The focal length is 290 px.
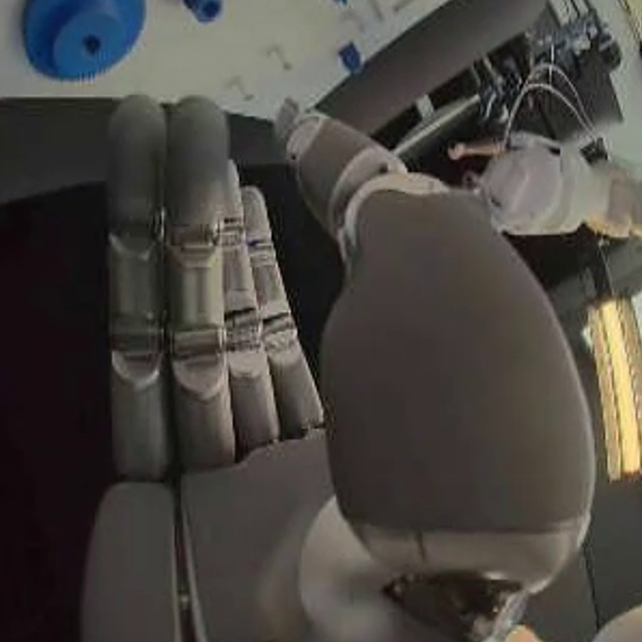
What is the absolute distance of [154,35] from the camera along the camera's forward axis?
0.389ft

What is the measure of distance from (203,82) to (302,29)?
9.0 centimetres

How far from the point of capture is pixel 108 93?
0.133 metres

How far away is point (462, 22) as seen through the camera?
0.945ft

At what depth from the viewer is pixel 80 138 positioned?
151 millimetres

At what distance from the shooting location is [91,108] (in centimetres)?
13.4

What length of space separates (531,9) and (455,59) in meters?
0.178

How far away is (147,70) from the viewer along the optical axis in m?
0.138

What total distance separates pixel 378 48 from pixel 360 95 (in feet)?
0.358

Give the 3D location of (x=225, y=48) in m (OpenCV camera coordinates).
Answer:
(-0.071, -0.155, 0.164)

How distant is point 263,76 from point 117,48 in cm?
15.8

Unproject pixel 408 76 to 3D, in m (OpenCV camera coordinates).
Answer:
(0.148, -0.325, 0.400)

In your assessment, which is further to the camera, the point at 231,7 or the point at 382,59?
the point at 382,59

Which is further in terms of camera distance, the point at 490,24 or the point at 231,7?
the point at 490,24

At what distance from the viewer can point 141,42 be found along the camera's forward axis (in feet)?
0.381

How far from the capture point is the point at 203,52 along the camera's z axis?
155 mm

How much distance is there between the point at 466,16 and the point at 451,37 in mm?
49

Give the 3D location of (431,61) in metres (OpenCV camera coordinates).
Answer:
(0.187, -0.342, 0.380)

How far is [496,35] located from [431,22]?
10.74 inches

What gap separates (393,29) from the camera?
246 mm
